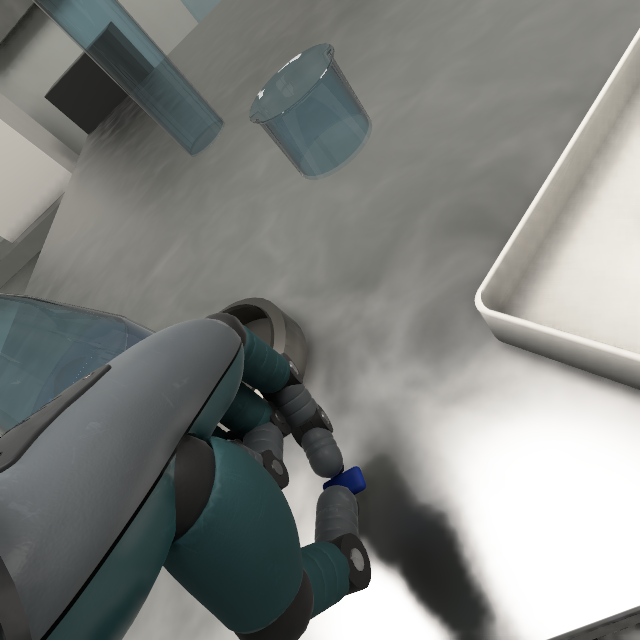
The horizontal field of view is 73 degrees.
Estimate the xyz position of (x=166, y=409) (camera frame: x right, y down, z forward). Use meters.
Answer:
(-0.033, 0.020, 0.094)

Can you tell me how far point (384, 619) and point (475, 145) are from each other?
10.46 inches

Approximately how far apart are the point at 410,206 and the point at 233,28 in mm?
811

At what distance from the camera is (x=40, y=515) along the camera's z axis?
2.62 inches

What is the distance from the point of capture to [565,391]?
17.3 cm

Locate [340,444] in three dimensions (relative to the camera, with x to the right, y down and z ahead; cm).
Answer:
(1.1, 6.4, 22.2)

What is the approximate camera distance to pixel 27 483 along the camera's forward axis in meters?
0.071

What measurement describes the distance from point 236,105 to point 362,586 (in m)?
0.620

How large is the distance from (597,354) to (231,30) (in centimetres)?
97.4

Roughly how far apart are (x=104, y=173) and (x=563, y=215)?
0.899m

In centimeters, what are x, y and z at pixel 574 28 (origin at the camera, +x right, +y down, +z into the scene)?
(16.6, -19.0, 28.1)

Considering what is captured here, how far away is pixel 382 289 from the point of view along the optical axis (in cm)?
26.0

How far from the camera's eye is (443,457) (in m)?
0.188

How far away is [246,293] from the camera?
345mm

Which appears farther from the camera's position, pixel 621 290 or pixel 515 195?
pixel 515 195

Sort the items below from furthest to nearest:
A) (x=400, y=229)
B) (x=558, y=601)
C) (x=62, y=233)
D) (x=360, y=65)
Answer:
1. (x=62, y=233)
2. (x=360, y=65)
3. (x=400, y=229)
4. (x=558, y=601)

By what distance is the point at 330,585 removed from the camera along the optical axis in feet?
0.407

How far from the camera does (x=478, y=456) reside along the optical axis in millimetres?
180

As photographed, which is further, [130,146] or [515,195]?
[130,146]

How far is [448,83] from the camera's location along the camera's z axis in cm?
33.1

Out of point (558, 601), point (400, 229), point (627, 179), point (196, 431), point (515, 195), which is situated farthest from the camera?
point (400, 229)

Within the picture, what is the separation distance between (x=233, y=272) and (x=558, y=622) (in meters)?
0.312
